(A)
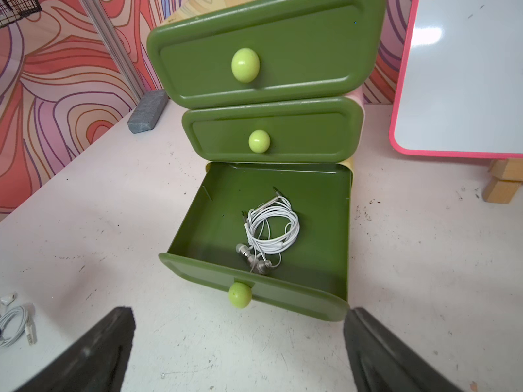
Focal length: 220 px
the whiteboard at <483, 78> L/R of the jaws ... right
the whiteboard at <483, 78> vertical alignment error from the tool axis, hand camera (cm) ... up 8.8
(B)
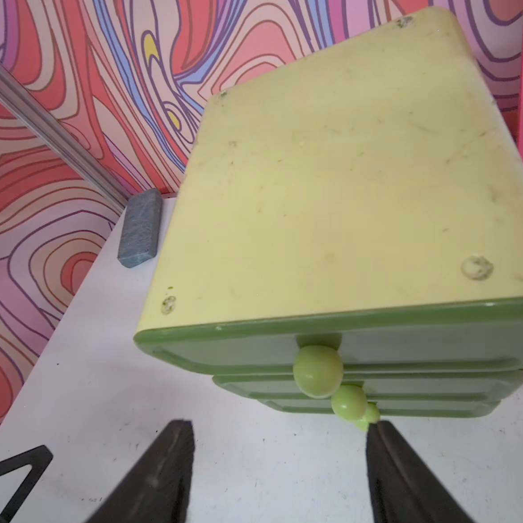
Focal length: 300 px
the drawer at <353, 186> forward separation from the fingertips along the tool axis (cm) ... 8.8
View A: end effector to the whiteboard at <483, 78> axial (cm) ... 18.4
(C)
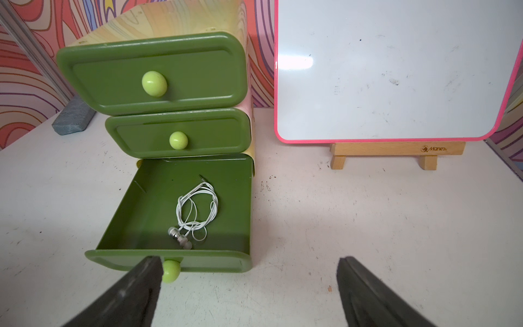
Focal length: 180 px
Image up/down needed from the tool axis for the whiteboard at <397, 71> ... up
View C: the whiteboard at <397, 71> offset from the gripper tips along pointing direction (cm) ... 25.1
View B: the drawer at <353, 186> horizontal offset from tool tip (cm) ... right 3.3
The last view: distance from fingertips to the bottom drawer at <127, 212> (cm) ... 27.7
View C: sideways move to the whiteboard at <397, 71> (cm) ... right 22.2
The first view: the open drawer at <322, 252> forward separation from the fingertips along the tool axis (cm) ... 14.9
